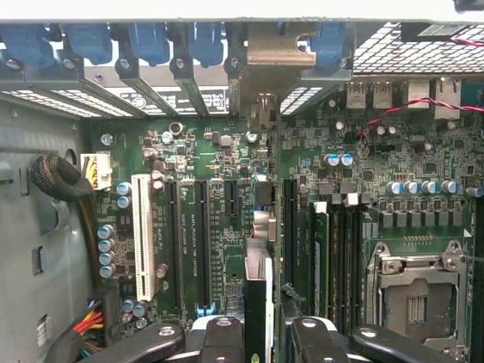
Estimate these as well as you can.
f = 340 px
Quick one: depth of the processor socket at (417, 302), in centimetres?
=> 24.6
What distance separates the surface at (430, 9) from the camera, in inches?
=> 3.5
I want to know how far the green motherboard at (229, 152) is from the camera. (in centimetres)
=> 23.7
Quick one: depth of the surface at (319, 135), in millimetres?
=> 239
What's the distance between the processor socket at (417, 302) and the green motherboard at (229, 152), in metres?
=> 0.178
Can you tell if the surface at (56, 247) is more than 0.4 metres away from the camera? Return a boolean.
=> False
